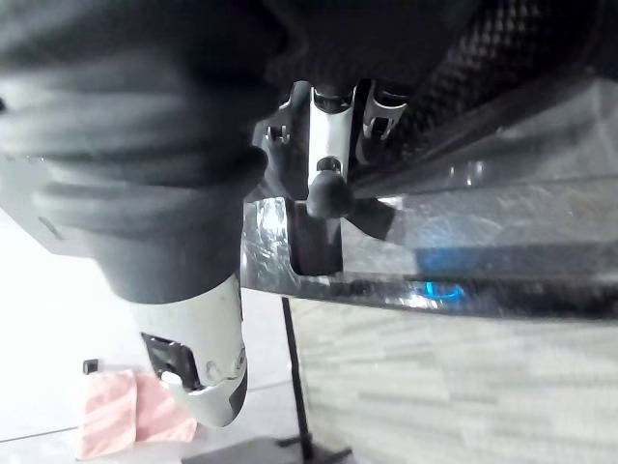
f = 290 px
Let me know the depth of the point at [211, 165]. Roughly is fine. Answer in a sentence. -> From the lens, the point at [211, 165] is about 5 cm away.
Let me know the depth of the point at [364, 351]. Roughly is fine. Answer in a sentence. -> From the lens, the point at [364, 351] is about 105 cm away.
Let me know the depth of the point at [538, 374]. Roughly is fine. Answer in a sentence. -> From the lens, the point at [538, 374] is about 58 cm away.
